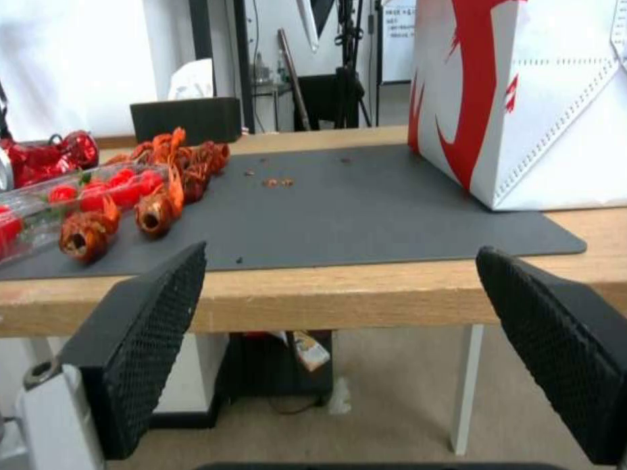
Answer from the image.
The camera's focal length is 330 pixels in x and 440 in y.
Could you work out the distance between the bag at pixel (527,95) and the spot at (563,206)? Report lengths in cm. roughly 9 cm
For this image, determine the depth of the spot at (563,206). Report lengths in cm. roughly 29 cm
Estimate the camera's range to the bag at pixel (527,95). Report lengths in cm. roughly 27 cm
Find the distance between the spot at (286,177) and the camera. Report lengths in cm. roughly 46 cm
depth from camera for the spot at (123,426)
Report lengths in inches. roughly 3 in
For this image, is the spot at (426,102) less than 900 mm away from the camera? yes
